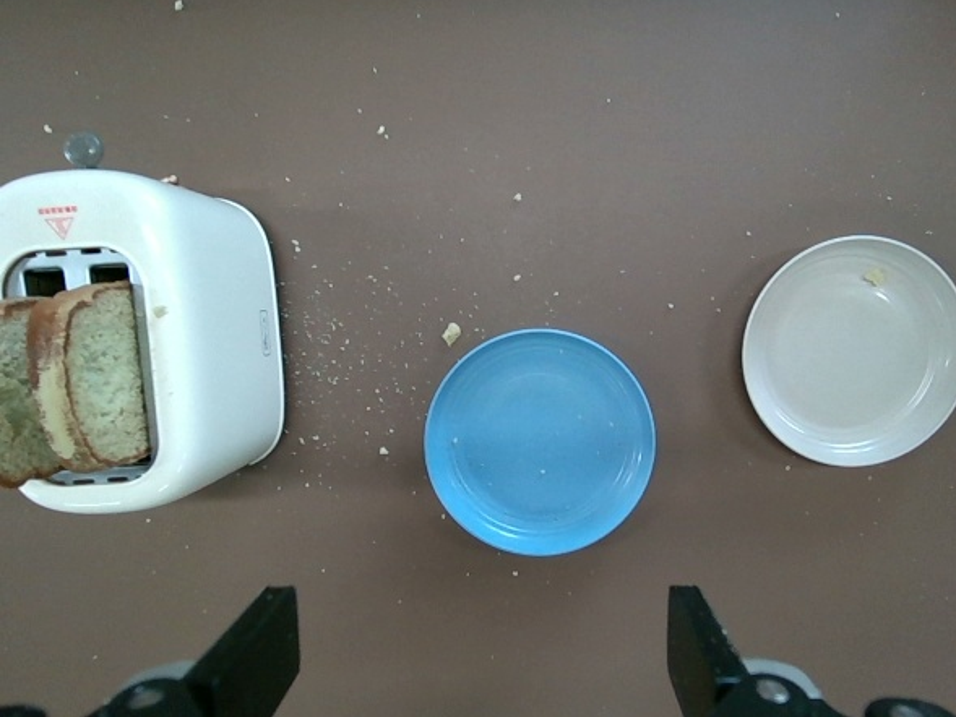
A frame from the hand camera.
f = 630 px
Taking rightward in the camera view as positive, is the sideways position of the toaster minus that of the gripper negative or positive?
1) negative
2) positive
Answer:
1
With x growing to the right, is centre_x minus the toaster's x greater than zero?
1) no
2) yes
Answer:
2
